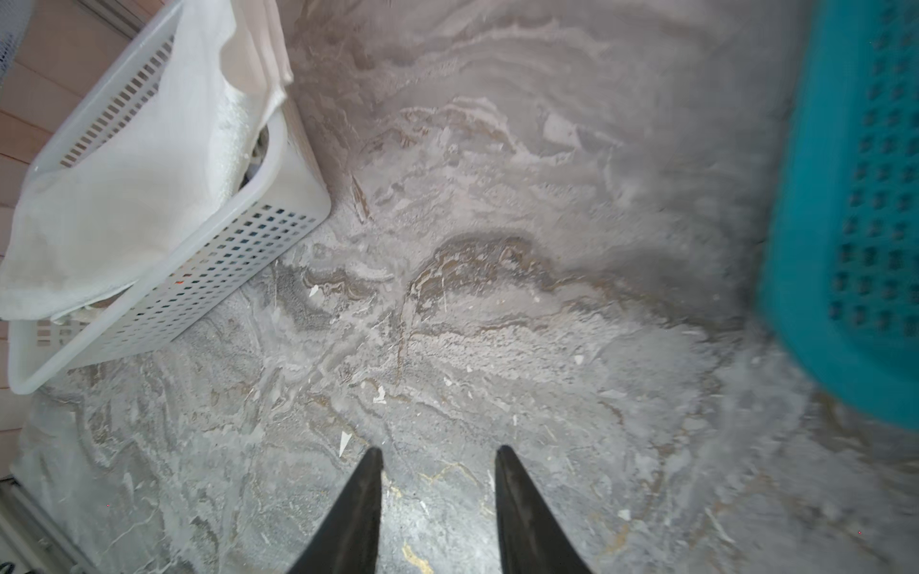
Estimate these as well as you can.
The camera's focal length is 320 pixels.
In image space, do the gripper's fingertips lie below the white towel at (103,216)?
Yes.
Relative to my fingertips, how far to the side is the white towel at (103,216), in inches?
About 13.4 in to the left.
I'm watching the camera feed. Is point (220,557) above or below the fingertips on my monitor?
In the picture, point (220,557) is below the fingertips.
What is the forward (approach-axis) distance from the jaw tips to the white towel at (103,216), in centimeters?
Around 26.3 cm to go.
